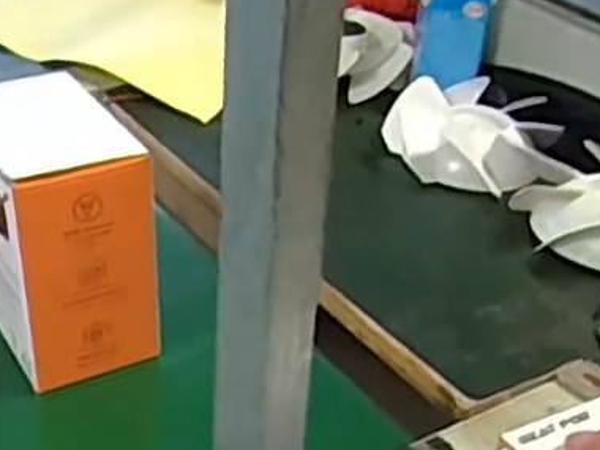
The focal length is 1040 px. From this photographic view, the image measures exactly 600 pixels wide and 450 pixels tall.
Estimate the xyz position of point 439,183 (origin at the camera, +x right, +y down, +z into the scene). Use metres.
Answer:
(0.088, -0.026, 0.661)

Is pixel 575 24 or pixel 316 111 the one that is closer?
pixel 316 111

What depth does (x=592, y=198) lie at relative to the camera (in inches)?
23.24

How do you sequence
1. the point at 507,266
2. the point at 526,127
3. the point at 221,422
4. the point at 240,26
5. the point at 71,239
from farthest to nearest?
the point at 526,127 → the point at 507,266 → the point at 71,239 → the point at 221,422 → the point at 240,26

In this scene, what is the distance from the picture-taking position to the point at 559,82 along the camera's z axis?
0.711 m

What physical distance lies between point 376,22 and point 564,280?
0.302 metres

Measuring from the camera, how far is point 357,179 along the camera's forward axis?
68.9 centimetres

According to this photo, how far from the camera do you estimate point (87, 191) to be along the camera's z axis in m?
0.432

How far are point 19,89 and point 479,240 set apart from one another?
28.4 cm

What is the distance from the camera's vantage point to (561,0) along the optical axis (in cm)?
69.1

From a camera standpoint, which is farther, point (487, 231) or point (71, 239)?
point (487, 231)

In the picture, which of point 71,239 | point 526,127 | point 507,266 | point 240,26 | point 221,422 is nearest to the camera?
point 240,26

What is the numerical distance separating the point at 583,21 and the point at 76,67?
1.161 ft

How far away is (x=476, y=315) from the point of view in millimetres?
533

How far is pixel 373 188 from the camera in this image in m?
0.679

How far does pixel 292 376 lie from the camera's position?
12.99 inches

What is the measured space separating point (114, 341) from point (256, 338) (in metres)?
0.175

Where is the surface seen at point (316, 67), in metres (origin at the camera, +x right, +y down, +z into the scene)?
(0.004, -0.041, 0.274)

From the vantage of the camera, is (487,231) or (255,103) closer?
(255,103)

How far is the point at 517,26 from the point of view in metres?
0.724

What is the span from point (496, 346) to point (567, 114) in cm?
23.5

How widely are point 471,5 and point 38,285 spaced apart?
1.242 ft

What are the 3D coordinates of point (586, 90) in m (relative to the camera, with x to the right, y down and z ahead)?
(0.187, -0.088, 0.693)
